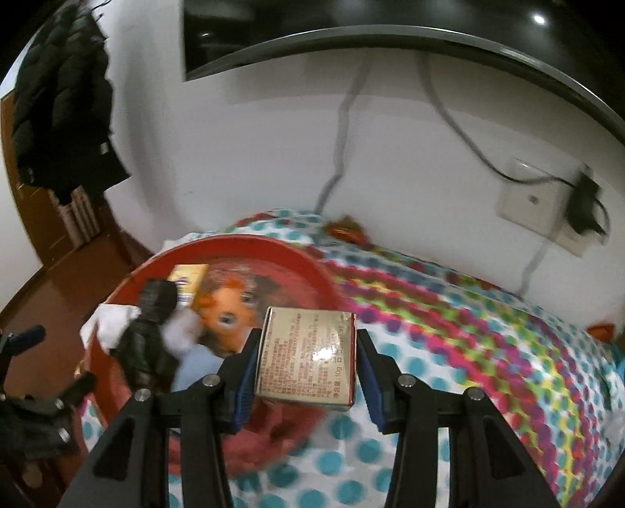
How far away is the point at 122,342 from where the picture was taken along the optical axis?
0.174 meters

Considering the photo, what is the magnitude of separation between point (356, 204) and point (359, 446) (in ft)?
1.115

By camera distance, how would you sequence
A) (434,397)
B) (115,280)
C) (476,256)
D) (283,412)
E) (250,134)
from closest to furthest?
(434,397)
(283,412)
(476,256)
(250,134)
(115,280)

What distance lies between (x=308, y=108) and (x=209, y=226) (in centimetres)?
48.6

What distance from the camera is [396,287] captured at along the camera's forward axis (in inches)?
12.31

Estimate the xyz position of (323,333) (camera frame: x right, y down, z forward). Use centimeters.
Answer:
(0.7, 2.8, 10.3)

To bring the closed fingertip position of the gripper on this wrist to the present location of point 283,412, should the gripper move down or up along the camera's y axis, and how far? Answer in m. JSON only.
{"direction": "down", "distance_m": 0.095}

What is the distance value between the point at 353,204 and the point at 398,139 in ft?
0.443

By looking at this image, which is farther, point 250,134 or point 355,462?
point 250,134

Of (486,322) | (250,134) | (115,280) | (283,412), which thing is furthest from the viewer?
(115,280)

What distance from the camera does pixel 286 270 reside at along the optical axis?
344 millimetres

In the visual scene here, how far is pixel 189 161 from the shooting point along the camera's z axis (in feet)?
1.830

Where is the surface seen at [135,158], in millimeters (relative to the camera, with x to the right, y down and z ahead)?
(-755, -490, 764)

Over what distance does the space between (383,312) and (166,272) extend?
0.323 meters

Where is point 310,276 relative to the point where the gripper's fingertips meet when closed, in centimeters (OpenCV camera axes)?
(0.2, -2.9, 18.3)

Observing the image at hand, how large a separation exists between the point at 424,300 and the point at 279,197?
330 millimetres

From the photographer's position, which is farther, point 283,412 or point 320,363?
point 283,412

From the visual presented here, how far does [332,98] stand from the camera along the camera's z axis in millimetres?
289

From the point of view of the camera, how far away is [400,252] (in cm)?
38.2

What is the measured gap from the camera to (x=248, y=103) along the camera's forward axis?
0.364m

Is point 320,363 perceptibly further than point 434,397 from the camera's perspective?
Yes

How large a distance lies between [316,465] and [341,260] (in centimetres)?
27.8

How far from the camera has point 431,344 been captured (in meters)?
0.242

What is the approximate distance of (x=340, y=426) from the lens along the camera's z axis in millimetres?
182

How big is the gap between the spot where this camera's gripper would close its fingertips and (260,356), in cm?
3.9

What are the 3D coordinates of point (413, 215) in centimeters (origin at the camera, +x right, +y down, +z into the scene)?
(16.0, -8.2, 33.2)

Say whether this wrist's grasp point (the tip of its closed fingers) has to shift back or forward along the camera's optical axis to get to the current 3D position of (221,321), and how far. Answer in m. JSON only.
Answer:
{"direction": "forward", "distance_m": 0.074}
